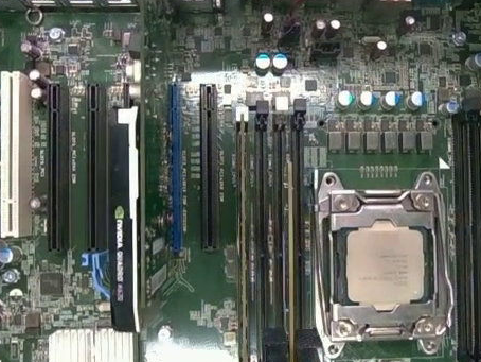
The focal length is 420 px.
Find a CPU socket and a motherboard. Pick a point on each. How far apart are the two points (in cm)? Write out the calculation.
CPU socket: pixel (384, 263), depth ≈ 23.0 cm
Motherboard: pixel (192, 53), depth ≈ 23.5 cm
Difference in the image plane ≈ 15.8 cm
Depth difference = 23.5 − 23.0 = 0.5 cm
Distance = √(difference in the image plane² + depth difference²) = √(15.8² + 0.5²) = 15.8 cm
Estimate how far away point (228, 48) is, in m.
0.236
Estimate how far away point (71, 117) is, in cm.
23.0
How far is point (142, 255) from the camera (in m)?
0.161
